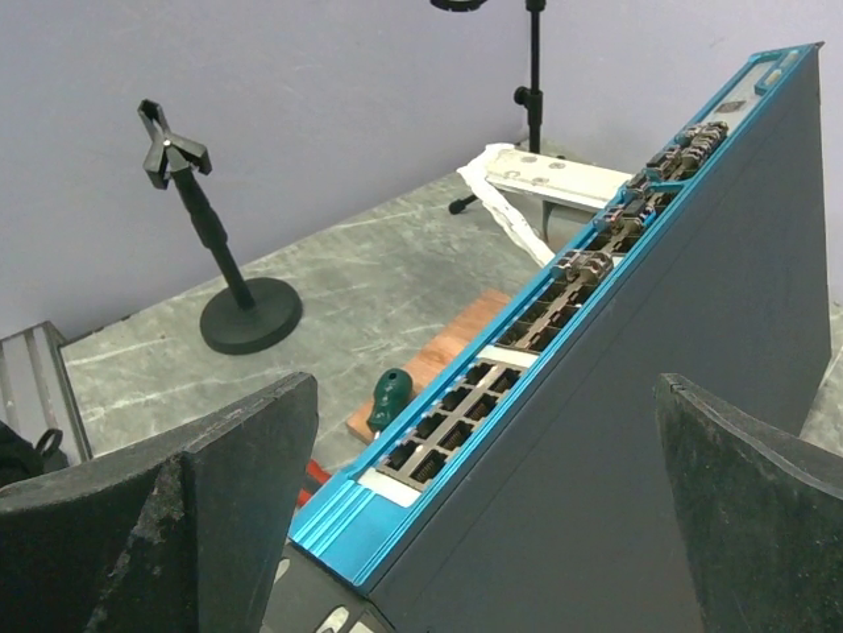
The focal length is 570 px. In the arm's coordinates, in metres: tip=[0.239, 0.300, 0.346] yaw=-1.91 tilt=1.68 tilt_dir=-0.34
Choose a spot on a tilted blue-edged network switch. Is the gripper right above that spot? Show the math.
Tilted blue-edged network switch: at (622, 343)
Spot straight below the gripper: (493, 487)
Error right in the picture ≈ 0.052 m
Error up in the picture ≈ 0.069 m
Picture right, in the arm's axes = (cos(yaw), sin(yaw)) = (cos(-1.91), sin(-1.91)) = (-0.333, -0.943)
Picture up, in the arm's axes = (-sin(yaw), cos(yaw)) = (0.943, -0.333)
Move = error right × picture right + error up × picture up = 0.052 × (-0.333, -0.943) + 0.069 × (0.943, -0.333) = (0.048, -0.072) m
Goal = tip + move = (0.239, 0.300) + (0.048, -0.072) = (0.287, 0.228) m
Length of the move = √(0.048² + (-0.072)²) = 0.087 m
Lined up (within 0.02 m)? 0.087 ≥ 0.02, so no
